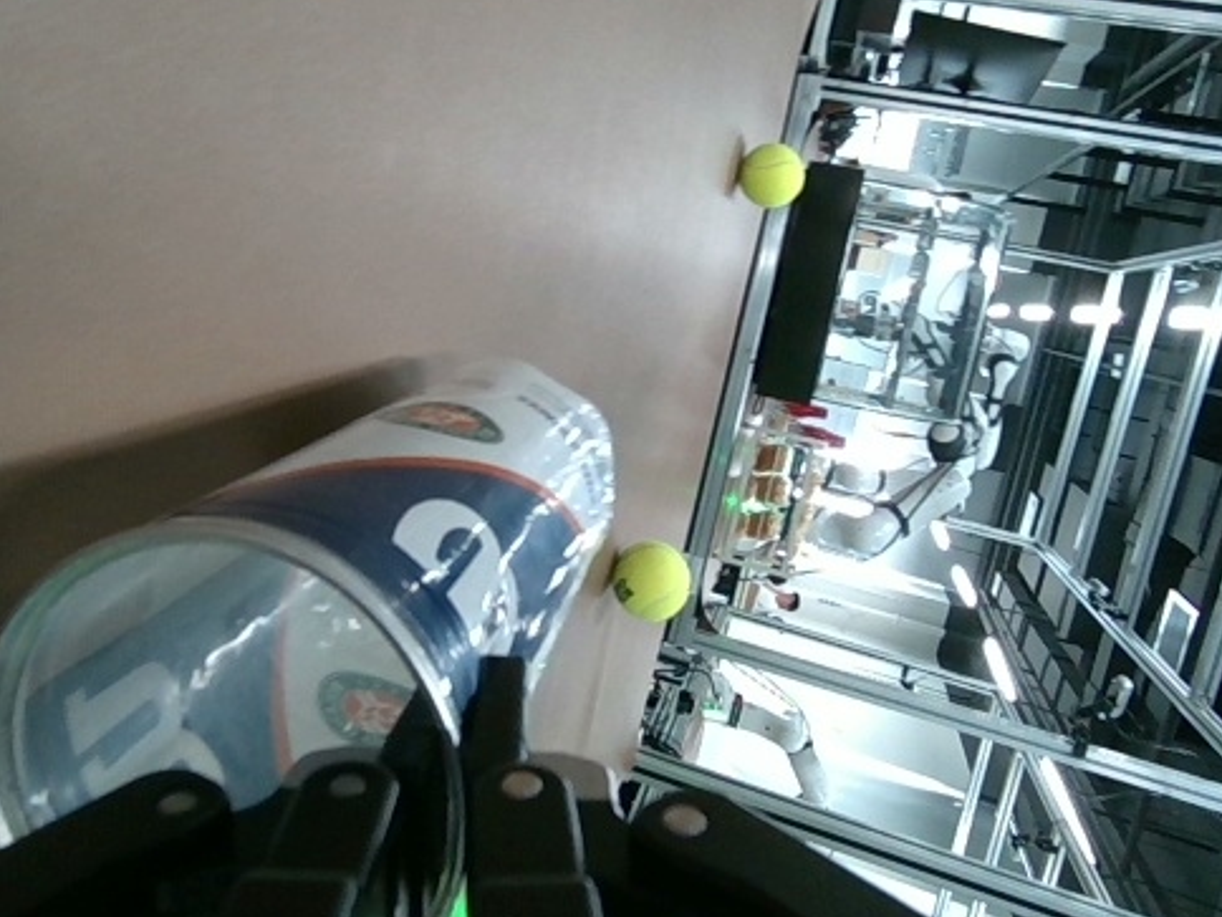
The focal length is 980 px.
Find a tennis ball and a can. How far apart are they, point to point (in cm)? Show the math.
Tennis ball: pixel (650, 574), depth ≈ 84.6 cm
Can: pixel (261, 630), depth ≈ 20.0 cm
Difference in the image plane ≈ 19.8 cm
Depth difference = 84.6 - 20.0 = 64.6 cm
Distance = √(difference in the image plane² + depth difference²) = √(19.8² + 64.6²) = 67.6 cm
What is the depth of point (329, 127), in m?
0.235
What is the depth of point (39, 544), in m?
0.174
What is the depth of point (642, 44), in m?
0.519
